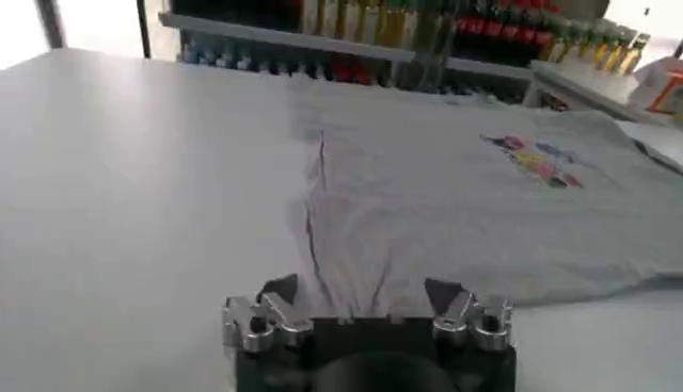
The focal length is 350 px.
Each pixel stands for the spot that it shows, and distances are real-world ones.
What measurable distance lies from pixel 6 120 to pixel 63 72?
0.15 m

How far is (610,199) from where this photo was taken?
41.7 centimetres

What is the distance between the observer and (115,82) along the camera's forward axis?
0.46 meters

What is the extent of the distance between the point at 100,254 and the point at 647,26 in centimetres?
228.3

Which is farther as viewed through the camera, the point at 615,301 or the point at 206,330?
the point at 615,301

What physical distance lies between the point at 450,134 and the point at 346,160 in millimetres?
193

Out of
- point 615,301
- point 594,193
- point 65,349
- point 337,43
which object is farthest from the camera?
point 337,43

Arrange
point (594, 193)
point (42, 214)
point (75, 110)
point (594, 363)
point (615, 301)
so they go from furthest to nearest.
point (594, 193) → point (75, 110) → point (615, 301) → point (42, 214) → point (594, 363)

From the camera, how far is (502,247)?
0.30 m

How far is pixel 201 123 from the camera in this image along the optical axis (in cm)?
40.4

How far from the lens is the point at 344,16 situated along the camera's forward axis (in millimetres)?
1230

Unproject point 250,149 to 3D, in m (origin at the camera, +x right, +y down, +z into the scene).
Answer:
(-0.097, -0.054, 0.372)

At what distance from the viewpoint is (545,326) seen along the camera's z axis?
0.24 metres

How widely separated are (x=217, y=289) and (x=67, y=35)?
2120mm

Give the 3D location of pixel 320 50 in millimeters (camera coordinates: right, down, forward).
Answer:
(-90, -618, 1445)

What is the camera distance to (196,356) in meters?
0.18

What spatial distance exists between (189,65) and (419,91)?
0.97 m

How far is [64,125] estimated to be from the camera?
352mm

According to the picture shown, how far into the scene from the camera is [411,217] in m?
0.32

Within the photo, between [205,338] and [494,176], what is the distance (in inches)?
13.90

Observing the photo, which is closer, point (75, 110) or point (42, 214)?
point (42, 214)

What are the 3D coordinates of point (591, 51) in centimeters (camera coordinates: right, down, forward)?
(101.1, -60.5, 141.6)
